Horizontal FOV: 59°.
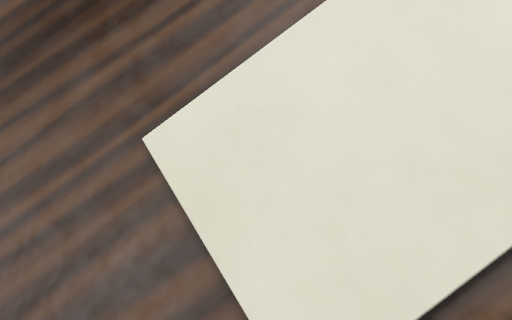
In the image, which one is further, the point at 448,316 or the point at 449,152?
the point at 449,152

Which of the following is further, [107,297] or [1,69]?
[1,69]

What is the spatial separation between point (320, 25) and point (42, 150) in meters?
0.350

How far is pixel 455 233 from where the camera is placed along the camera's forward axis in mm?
342

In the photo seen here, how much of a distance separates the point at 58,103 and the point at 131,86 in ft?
0.338

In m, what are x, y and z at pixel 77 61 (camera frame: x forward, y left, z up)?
(0.582, 0.231, 0.128)

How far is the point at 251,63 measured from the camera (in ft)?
1.570

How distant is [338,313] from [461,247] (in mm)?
105

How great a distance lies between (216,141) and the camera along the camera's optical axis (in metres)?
0.449

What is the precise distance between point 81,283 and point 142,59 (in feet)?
0.877

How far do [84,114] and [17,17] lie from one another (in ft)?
0.840

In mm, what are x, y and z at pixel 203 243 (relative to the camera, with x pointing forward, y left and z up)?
(413, 48, -77)

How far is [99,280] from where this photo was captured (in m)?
0.430

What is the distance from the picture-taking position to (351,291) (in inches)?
13.68

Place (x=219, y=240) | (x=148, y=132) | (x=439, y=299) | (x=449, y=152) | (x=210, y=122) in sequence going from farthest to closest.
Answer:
(x=148, y=132)
(x=210, y=122)
(x=219, y=240)
(x=449, y=152)
(x=439, y=299)

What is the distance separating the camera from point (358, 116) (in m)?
0.411

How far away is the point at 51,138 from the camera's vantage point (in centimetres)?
53.5

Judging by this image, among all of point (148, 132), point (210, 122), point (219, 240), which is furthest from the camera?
point (148, 132)

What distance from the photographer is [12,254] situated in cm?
47.7

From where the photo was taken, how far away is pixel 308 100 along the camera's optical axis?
0.436 m

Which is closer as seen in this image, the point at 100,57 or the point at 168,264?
the point at 168,264

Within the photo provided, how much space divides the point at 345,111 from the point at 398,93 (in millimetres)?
50

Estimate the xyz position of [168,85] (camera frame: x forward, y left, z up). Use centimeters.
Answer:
(51.3, 10.0, 8.5)
